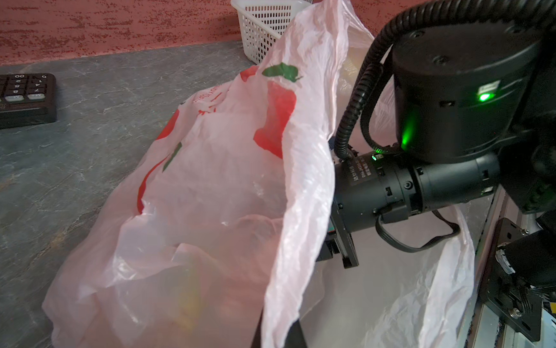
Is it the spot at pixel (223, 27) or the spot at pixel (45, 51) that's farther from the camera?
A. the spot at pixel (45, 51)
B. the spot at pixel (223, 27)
B.

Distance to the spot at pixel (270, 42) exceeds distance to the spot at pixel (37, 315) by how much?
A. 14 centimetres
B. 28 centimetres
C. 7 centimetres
B.

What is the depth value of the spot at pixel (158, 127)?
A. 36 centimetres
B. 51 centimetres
A.

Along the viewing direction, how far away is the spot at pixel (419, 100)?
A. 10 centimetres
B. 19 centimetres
A.

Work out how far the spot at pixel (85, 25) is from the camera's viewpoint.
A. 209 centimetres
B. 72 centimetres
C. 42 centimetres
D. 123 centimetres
C.

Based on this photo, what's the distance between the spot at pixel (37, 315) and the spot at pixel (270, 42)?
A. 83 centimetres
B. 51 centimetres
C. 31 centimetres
B.

